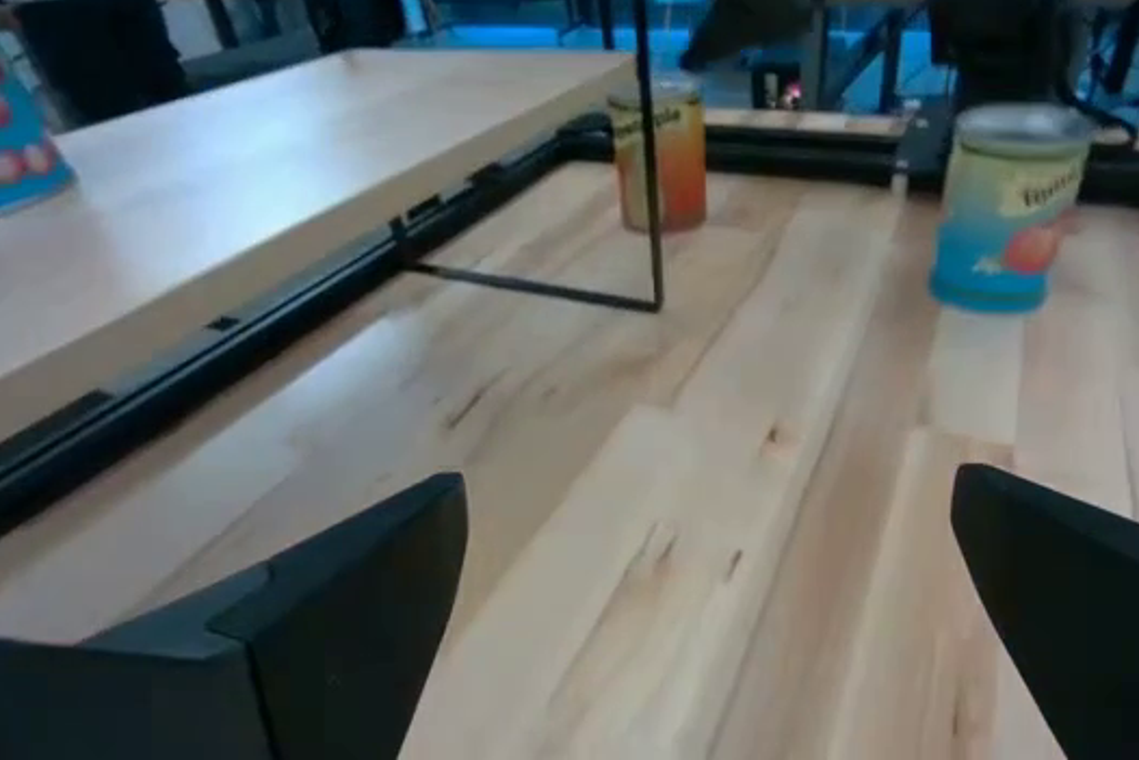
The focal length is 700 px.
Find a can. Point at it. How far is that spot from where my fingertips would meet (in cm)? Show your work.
Where the fingertips would meet: at (708, 500), depth: about 11.0 cm
Can: at (1018, 154), depth: about 34.8 cm
Ahead = object depth - fingertip depth = 34.8 - 11.0 = 23.8 cm
Right of the fingertips: about 17.8 cm
Down from the fingertips: about -13.1 cm
Distance = sqrt(ahead^2 + right^2 + down^2) = sqrt(23.8^2 + 17.8^2 + (-13.1)^2) = 32.5 cm
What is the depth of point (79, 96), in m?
2.405
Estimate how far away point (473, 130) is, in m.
0.255
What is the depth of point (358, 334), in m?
0.441
